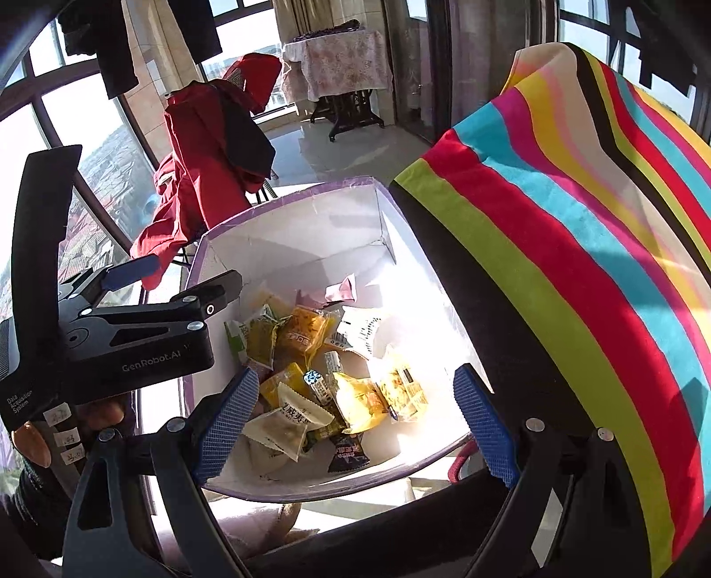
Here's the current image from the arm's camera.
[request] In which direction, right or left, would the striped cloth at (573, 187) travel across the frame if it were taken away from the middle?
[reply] right
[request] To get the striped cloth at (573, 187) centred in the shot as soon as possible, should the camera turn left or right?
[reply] right
